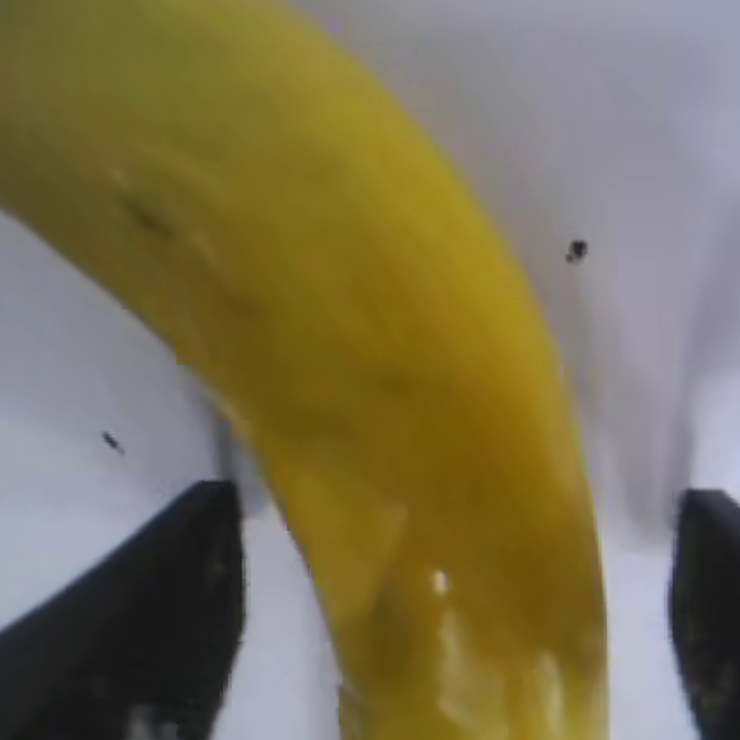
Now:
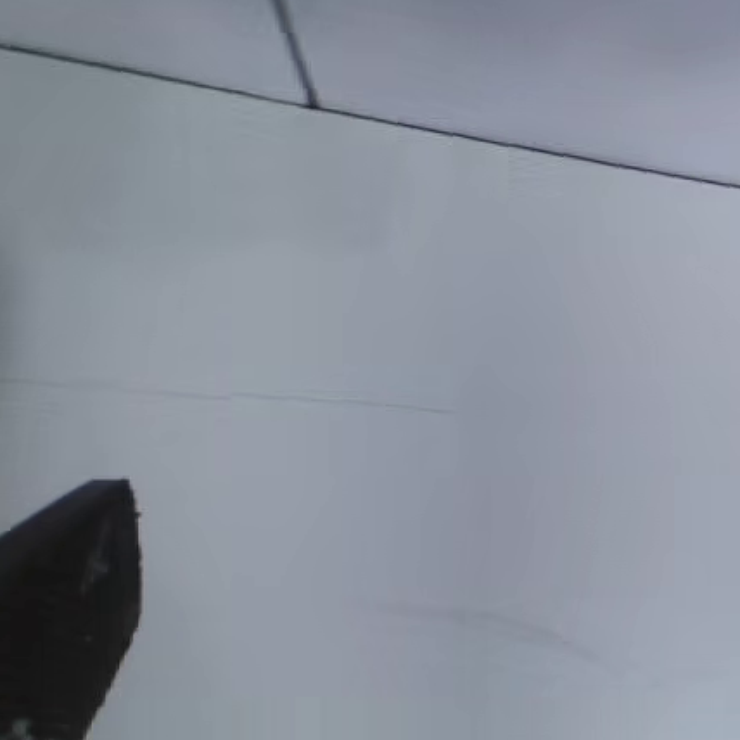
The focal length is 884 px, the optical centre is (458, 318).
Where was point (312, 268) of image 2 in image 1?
out of view
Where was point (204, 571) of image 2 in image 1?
out of view
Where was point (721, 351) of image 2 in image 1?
out of view
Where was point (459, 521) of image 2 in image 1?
out of view
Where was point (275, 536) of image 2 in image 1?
out of view
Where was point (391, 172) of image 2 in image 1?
out of view
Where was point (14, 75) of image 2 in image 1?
out of view
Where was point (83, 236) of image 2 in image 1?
out of view
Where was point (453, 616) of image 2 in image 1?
out of view
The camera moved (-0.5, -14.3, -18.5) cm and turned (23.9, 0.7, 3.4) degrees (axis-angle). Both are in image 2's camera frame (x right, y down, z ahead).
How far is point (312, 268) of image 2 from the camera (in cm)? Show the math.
Match in image 1: out of view, so can't triangulate
Estimated depth ≈ 32.4 cm
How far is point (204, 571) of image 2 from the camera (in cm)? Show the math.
Match in image 1: out of view, so can't triangulate
Estimated depth ≈ 30.7 cm
